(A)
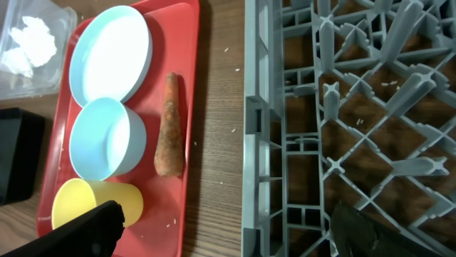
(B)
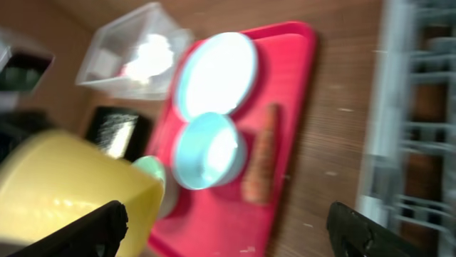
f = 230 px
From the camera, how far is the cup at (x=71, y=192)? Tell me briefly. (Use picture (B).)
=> Roughly 15.7 cm from the viewpoint.
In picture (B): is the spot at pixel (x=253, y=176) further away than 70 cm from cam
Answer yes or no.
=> No
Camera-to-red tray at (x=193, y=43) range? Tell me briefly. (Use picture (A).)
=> Maybe 31.7 cm.
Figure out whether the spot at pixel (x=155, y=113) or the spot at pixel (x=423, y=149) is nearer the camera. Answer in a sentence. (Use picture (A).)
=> The spot at pixel (x=423, y=149) is in front.
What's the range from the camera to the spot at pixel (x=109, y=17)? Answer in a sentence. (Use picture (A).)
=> The spot at pixel (x=109, y=17) sits about 40.3 cm away.
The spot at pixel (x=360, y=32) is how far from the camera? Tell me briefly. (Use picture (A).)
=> Around 21.6 cm.
